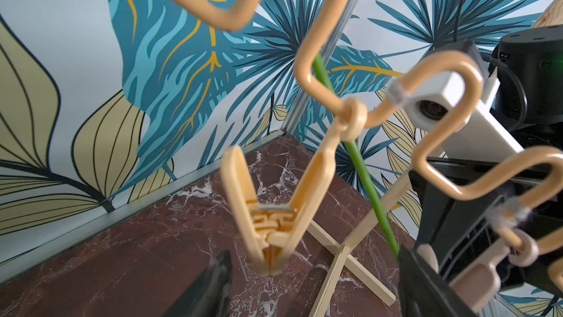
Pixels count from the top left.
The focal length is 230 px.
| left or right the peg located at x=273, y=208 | left |
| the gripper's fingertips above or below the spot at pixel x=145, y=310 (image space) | above |
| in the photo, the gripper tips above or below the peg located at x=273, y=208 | below |
